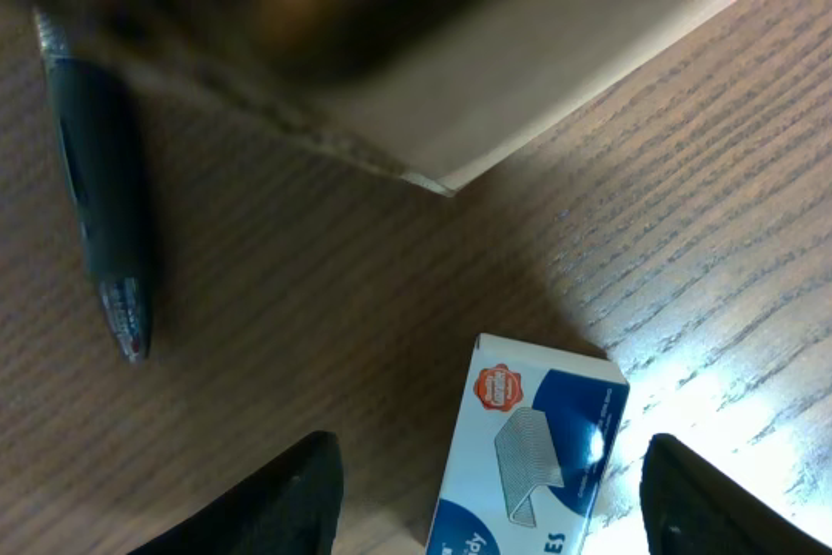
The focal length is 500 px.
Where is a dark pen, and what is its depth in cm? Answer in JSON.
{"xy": [97, 184], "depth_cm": 9.3}
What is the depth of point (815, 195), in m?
0.104
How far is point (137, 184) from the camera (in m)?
0.099
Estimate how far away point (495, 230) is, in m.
0.104
